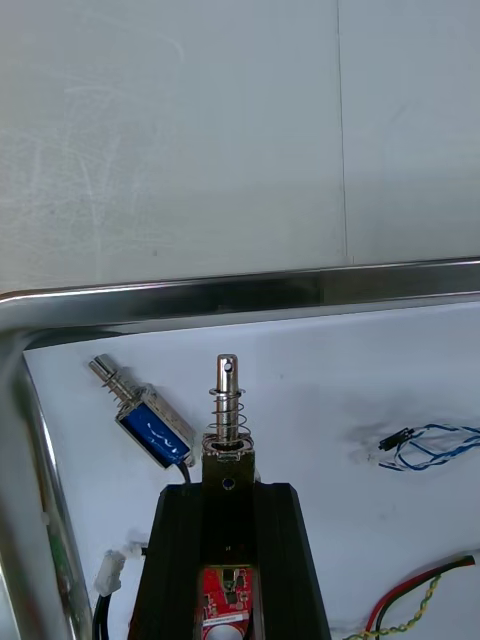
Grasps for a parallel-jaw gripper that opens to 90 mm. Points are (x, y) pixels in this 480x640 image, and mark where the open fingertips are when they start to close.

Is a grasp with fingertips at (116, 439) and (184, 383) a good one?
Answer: Yes

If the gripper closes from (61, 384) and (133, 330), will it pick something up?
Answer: No

